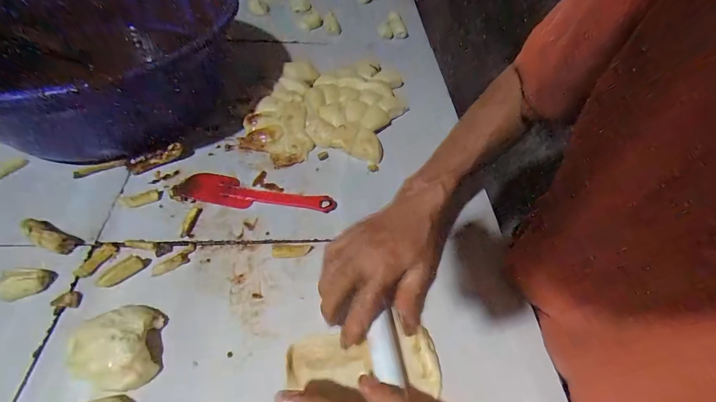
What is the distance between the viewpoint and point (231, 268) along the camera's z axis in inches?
14.91

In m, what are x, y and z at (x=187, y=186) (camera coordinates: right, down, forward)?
(-0.230, -0.019, 0.443)

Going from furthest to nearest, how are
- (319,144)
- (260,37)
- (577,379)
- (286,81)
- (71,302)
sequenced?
1. (260,37)
2. (286,81)
3. (319,144)
4. (71,302)
5. (577,379)

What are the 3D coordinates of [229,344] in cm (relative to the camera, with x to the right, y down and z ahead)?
(-12.8, 14.3, 32.8)

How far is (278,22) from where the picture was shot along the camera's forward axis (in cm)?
73.4

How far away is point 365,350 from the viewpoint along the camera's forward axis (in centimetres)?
32.5

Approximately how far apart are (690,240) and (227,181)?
46.0 centimetres

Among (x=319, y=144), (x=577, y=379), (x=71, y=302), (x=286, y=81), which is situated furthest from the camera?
(x=286, y=81)

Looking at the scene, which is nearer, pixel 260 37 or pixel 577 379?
pixel 577 379

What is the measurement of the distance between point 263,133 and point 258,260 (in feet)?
0.681

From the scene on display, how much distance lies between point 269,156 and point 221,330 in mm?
251

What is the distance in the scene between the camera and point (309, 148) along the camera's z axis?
50.8cm

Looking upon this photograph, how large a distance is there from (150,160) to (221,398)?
32.7 cm

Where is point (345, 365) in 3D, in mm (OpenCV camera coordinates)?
(-12, 160, 319)

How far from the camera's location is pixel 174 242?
15.54 inches

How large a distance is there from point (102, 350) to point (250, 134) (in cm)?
32.5

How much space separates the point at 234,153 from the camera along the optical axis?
49.2 centimetres

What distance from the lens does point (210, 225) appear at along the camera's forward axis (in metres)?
0.414

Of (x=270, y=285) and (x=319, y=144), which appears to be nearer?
(x=270, y=285)

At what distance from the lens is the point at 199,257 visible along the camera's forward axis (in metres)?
0.386

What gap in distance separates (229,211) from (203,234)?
0.139ft

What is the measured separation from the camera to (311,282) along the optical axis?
36.6 cm

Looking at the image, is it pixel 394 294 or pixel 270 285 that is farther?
pixel 270 285
